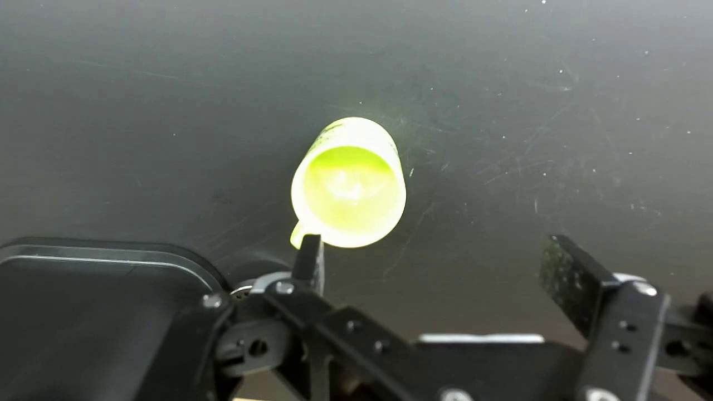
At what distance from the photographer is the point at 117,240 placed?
445 millimetres

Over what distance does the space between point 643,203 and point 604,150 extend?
73 mm

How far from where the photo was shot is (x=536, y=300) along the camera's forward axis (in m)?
0.454

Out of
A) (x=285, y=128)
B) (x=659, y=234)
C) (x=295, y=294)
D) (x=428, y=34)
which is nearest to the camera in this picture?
(x=295, y=294)

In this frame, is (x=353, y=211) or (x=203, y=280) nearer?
(x=353, y=211)

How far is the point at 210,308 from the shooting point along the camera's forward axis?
104 millimetres

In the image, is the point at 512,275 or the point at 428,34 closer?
the point at 428,34

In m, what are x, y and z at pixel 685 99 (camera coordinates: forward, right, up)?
(0.365, 0.291, 0.092)

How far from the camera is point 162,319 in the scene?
0.378 metres

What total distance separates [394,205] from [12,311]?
0.348 metres

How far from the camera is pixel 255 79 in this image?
14.68 inches

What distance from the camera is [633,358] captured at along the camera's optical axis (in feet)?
0.266

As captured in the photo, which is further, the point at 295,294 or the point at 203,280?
the point at 203,280

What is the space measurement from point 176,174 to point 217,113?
0.078 meters

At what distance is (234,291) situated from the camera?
1.378 ft

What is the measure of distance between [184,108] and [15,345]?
9.25 inches

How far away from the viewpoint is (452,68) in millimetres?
362

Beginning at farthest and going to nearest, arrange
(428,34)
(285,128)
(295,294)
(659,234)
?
(659,234) > (285,128) > (428,34) > (295,294)

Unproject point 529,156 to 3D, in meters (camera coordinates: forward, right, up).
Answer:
(0.390, 0.163, 0.044)

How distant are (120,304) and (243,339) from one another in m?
0.338

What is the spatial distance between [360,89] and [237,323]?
11.77 inches

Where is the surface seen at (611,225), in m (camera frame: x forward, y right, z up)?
(0.415, 0.256, -0.023)

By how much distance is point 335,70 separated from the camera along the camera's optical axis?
0.367 metres
